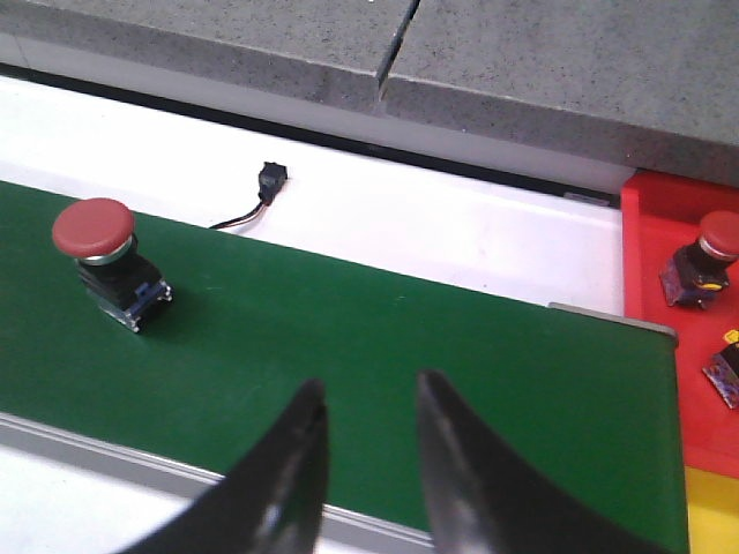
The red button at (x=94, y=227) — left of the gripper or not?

yes

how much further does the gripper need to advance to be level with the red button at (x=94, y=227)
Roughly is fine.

0.17 meters

